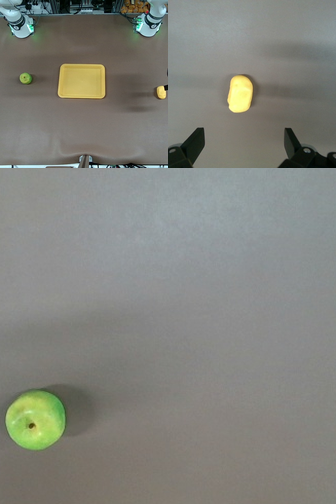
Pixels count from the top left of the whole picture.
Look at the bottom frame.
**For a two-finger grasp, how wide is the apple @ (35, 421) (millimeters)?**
80 millimeters

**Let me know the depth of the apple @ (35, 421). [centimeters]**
52.4 centimeters

